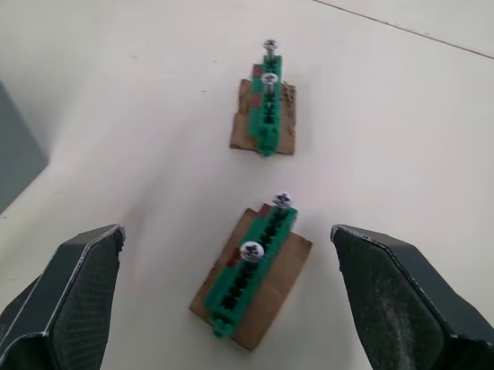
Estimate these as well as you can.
1. What is the true length of the small green terminal block near (229, 298), not its size in pixels? (in centimeters)
4.9
2. What's the actual width across the small green terminal block near (229, 298)? (in centimeters)
1.2
3. what depth is the small green terminal block near (229, 298) at
(in centimeters)
11.0
